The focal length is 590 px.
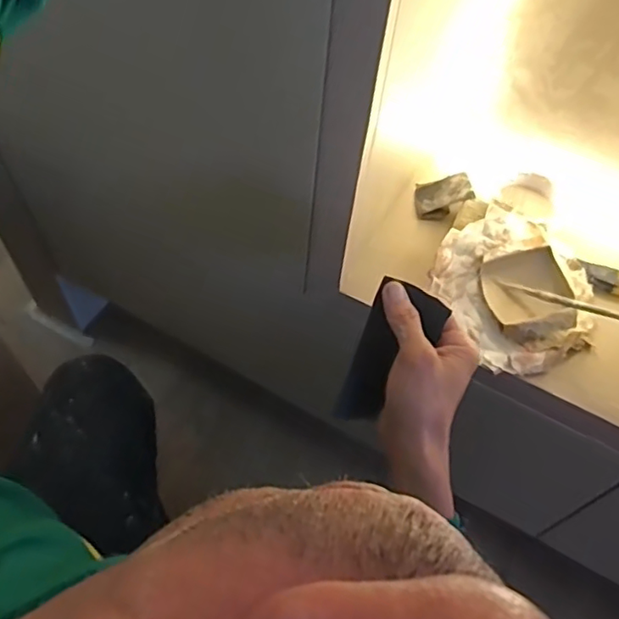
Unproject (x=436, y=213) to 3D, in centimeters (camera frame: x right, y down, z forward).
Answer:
(15.2, -11.5, 70.3)

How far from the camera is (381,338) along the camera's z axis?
452 millimetres

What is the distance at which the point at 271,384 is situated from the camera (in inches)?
39.15

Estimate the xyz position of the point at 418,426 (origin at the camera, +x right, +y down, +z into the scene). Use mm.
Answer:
(77, 83, 417)

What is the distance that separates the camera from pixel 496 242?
63.9cm

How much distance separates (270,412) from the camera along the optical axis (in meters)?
1.079

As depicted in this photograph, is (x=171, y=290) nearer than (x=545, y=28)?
No

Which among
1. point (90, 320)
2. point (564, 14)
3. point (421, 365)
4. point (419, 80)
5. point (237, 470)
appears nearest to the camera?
point (421, 365)

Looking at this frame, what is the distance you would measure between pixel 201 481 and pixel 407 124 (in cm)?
70.2

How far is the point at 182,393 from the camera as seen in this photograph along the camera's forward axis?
1175 mm

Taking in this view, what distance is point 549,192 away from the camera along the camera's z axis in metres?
0.729

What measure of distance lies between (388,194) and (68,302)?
2.370 feet

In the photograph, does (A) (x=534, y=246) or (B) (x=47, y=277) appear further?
(B) (x=47, y=277)

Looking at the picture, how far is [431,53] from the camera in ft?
2.251

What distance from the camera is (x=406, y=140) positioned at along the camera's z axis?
2.529 ft

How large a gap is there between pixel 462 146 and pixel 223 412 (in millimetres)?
615

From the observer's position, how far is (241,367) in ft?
3.249

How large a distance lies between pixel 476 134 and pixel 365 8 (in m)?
0.395

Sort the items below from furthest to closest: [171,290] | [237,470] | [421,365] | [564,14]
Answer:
[237,470] → [171,290] → [564,14] → [421,365]

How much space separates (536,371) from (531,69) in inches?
13.58

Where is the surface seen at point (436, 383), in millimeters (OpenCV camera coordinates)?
(90, 53, 417)

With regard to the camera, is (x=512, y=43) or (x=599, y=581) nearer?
(x=512, y=43)

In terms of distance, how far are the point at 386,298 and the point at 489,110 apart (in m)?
0.398
